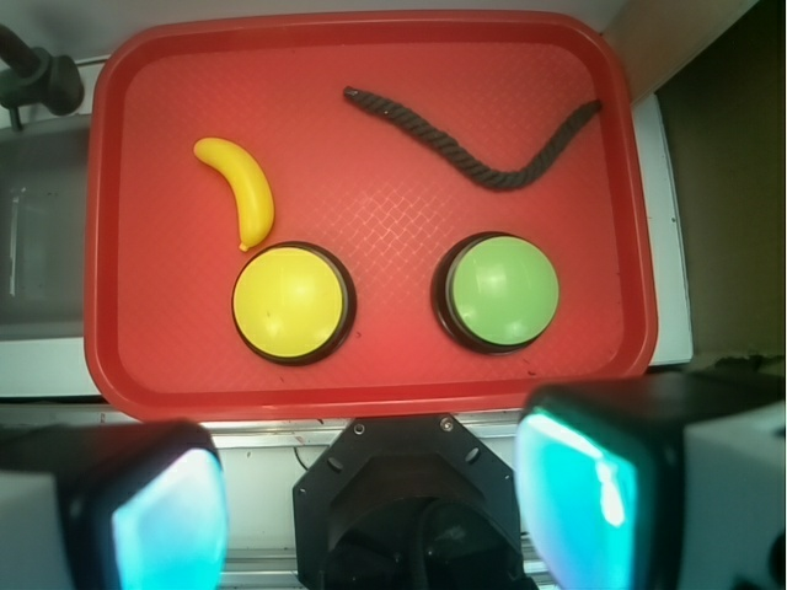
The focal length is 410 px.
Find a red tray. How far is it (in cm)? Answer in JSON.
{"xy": [368, 369], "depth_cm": 29.4}
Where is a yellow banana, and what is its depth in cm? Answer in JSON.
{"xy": [244, 186], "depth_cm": 28.5}
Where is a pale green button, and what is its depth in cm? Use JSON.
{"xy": [503, 290], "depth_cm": 26.7}
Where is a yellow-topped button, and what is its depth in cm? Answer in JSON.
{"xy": [290, 304], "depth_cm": 25.9}
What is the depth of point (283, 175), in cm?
30.5
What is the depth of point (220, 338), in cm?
29.3
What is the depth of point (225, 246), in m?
0.299
